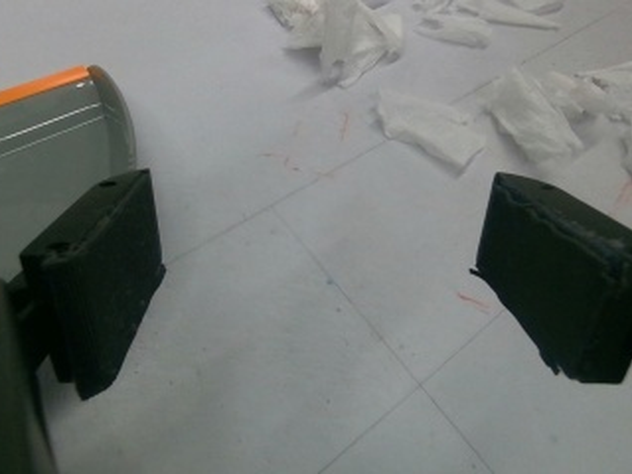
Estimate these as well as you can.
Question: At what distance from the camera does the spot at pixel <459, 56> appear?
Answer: 25.0cm

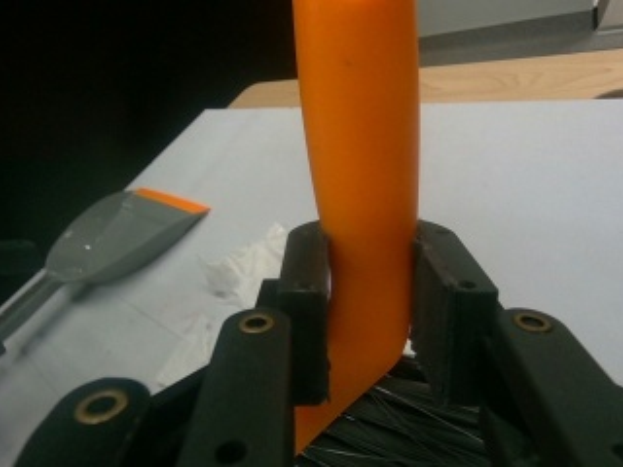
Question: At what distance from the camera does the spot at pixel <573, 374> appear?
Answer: 5.7cm

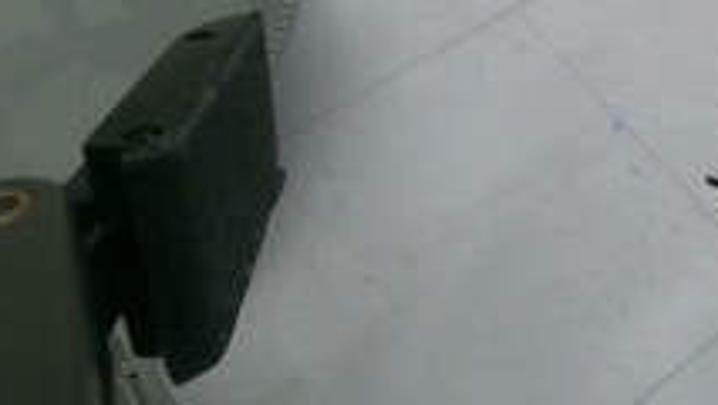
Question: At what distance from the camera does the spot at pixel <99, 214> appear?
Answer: 8.4cm

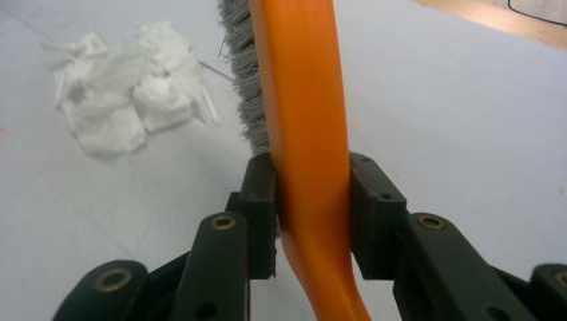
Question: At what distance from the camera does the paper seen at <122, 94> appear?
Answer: 25.3cm

